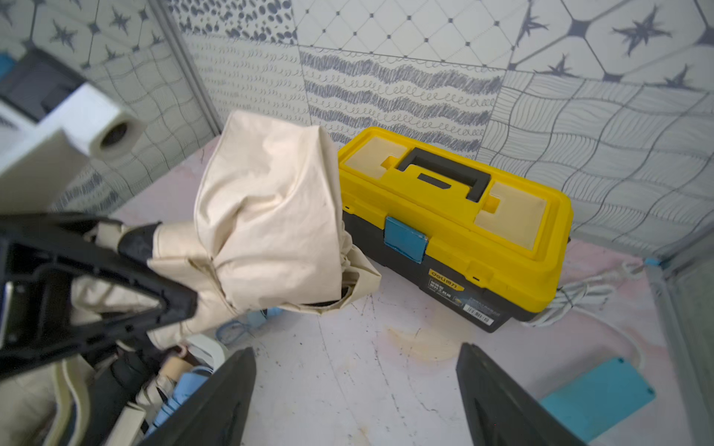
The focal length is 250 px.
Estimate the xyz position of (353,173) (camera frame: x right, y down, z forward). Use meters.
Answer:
(0.001, -0.065, 0.389)

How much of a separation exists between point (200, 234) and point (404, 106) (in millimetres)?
494

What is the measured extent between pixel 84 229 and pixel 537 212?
43.8 cm

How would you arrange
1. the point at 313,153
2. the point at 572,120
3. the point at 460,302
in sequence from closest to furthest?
1. the point at 313,153
2. the point at 460,302
3. the point at 572,120

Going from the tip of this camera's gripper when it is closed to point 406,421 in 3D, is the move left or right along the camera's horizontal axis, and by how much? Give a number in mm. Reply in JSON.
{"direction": "right", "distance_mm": 71}

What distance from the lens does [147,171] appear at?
71.2 cm

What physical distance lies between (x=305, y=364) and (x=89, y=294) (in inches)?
12.51

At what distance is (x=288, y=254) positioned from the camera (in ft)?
0.447

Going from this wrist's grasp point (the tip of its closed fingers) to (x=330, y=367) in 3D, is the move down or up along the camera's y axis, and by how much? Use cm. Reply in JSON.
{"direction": "down", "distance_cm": 16.3}

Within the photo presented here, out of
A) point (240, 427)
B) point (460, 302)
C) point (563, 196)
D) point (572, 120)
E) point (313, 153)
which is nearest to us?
point (240, 427)

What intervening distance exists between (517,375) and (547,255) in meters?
0.196

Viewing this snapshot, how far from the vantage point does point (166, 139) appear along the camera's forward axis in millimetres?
735

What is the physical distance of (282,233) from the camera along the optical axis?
0.435 ft

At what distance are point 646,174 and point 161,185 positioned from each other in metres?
1.048

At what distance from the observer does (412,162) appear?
0.408 m

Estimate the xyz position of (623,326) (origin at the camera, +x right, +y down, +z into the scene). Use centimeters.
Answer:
(43.1, 16.1, 39.8)

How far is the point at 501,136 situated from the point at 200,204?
528 millimetres

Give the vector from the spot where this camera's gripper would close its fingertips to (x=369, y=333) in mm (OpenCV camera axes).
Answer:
(25, 127, 317)

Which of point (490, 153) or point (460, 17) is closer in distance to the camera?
point (460, 17)

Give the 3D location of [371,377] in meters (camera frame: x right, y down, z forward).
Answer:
(0.027, 0.221, 0.373)

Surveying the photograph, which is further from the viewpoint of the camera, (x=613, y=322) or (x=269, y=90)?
(x=269, y=90)

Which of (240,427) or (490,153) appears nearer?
(240,427)

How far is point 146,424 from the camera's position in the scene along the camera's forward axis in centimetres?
30.0

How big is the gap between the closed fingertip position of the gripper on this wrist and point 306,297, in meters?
0.067

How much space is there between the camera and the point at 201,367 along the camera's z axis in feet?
1.166

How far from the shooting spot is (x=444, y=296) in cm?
41.0

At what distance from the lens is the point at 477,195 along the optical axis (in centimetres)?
34.9
